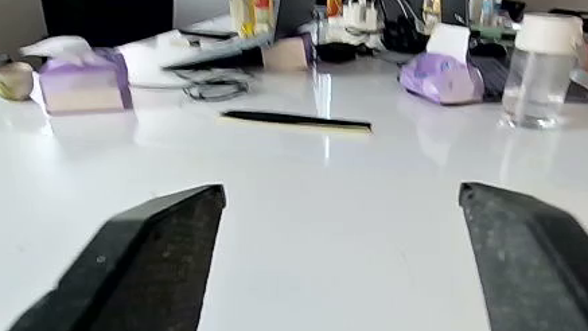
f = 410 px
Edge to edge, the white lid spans 50 mm.
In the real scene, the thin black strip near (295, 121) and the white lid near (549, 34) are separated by 363 mm, point to point.
